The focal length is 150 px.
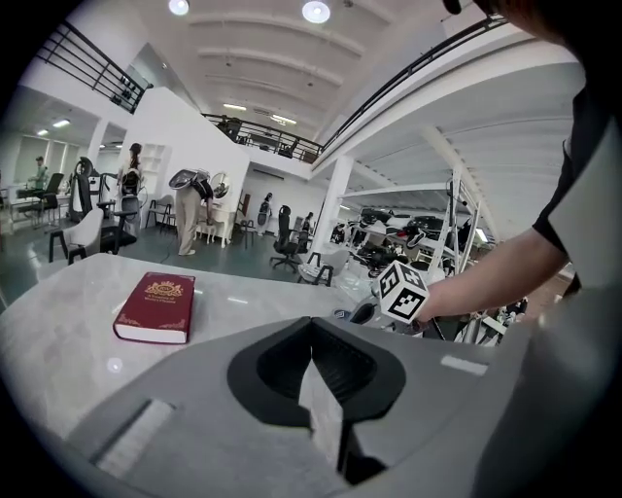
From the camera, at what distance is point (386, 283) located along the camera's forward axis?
0.836 ft

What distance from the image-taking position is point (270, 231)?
5367mm

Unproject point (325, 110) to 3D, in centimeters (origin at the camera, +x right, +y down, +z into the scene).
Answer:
(64.7, -612.1, 517.1)

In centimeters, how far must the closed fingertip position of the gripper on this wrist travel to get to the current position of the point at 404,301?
17.8

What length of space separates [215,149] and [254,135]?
234.4cm

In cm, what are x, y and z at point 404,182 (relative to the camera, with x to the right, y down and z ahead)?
(241.3, -164.8, 321.6)

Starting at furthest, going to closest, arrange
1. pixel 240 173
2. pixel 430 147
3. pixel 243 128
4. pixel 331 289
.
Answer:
pixel 243 128
pixel 240 173
pixel 430 147
pixel 331 289

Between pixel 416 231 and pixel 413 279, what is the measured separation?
1.032 meters

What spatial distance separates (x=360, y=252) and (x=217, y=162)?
3.579 metres

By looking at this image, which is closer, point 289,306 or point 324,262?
point 289,306

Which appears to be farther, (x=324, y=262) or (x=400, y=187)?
(x=324, y=262)

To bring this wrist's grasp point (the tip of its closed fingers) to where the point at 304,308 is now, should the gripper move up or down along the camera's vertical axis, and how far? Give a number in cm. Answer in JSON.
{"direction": "down", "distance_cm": 17.5}

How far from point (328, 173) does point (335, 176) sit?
141.4 cm

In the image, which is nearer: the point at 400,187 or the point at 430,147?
the point at 400,187

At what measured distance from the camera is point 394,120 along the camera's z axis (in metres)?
1.237

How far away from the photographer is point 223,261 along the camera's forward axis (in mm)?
2383

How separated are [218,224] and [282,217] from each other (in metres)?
1.674

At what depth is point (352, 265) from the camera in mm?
2878

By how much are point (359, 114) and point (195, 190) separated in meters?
3.644

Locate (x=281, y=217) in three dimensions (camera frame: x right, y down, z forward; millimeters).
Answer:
(-533, -531, 2610)

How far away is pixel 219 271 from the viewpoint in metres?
2.007

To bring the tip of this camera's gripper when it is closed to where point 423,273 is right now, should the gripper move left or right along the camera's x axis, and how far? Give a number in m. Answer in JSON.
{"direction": "right", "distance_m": 0.877}

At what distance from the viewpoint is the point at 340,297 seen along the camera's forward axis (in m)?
0.705

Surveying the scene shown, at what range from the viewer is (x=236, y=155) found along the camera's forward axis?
290.4 cm

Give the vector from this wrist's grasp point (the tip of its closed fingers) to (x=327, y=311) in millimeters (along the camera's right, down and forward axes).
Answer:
(55, 199, 427)

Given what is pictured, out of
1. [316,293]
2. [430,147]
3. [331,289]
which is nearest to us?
[316,293]

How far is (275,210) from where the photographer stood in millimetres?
5204
